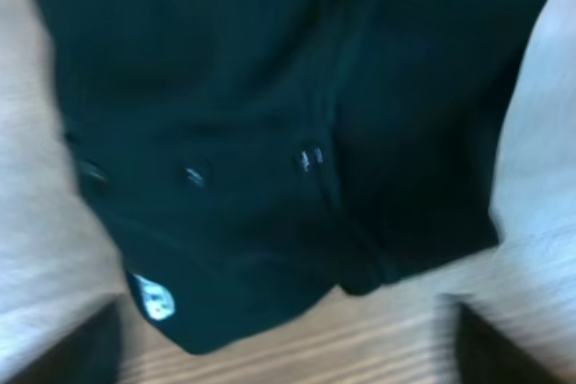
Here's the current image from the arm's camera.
My fingers vs the dark fabric at pixel (285, 59): how far apart, left to right in cm? Count right as positive.
Answer: -0.3
How far in front of the tool tip does the dark fabric at pixel (285, 59) sit along the gripper's axis, ignoring sideways offset in cm?
Answer: 17.2
